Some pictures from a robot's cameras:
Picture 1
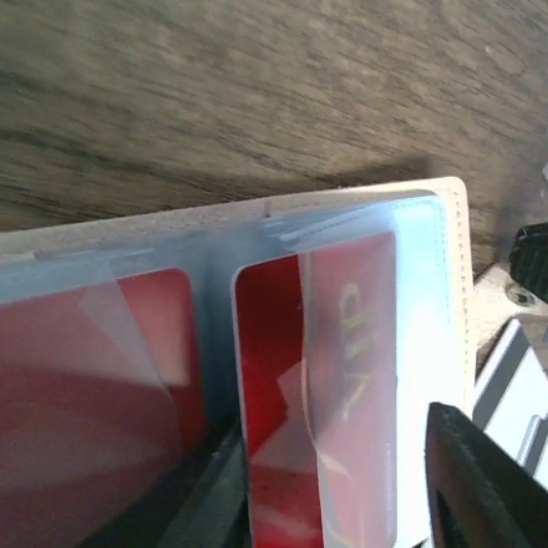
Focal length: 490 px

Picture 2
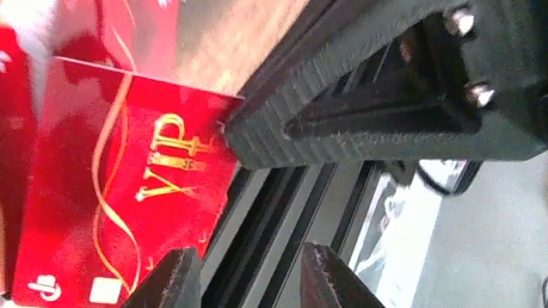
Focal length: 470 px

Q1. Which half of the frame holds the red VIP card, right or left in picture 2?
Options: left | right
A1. left

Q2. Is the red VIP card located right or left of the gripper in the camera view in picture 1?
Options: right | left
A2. left

